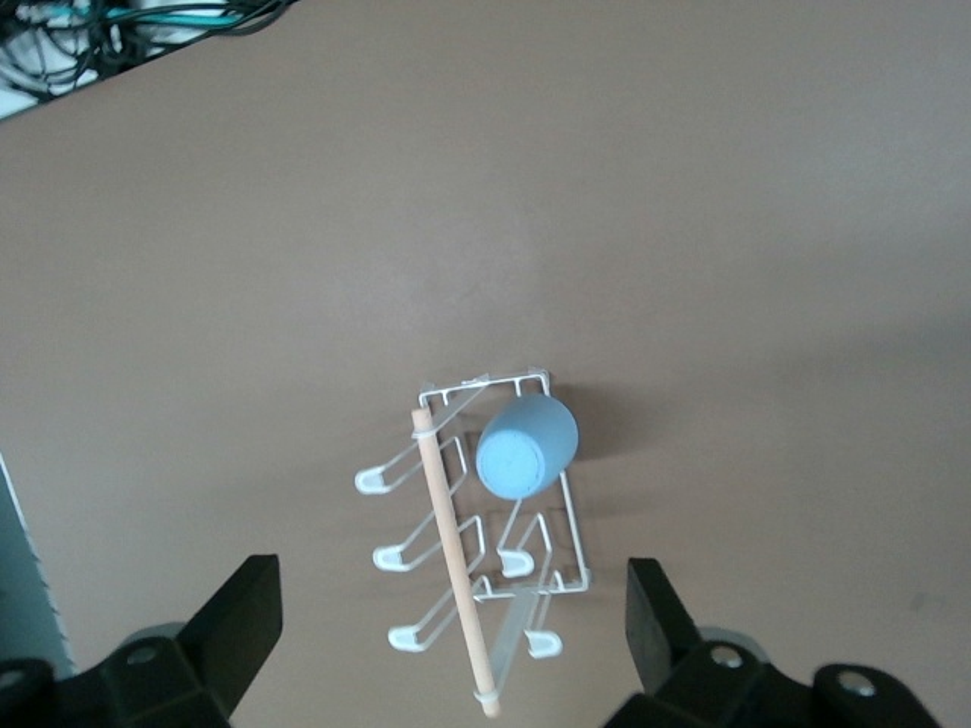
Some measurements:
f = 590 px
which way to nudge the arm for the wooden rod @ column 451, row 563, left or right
Easy: left.
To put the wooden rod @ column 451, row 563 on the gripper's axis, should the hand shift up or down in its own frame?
Shift down.
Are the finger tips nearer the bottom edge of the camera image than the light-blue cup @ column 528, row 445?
Yes.
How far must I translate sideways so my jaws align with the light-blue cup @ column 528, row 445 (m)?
Approximately 0.037 m right.
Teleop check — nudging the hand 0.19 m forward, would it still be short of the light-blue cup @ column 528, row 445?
yes
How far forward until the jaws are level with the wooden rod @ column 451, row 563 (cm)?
26.8 cm in the pointing direction.
